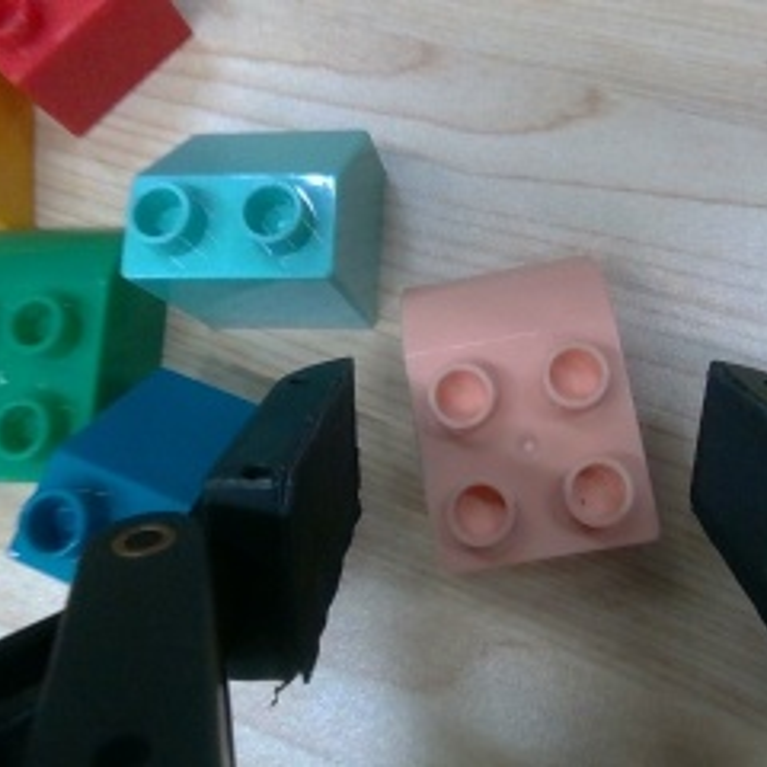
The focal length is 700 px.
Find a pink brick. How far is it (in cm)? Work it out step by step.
Location: (519, 385)
Edge pixels: (420, 436), (631, 395)
Size in the image = √((631 − 420)² + (436 − 395)²) = 215 px
Real size ≈ 3.1 cm
Depth = focal length × real size / size in the image = 700 × 3.1 / 215 = 10.1 cm
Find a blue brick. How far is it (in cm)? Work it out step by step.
Location: (129, 471)
Edge pixels: (19, 562), (229, 394)
Size in the image = √((229 − 19)² + (562 − 394)²) = 269 px
Real size ≈ 3.7 cm
Depth = focal length × real size / size in the image = 700 × 3.7 / 269 = 9.6 cm
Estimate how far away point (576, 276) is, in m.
0.096
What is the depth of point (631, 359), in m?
0.119
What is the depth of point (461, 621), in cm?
11.4
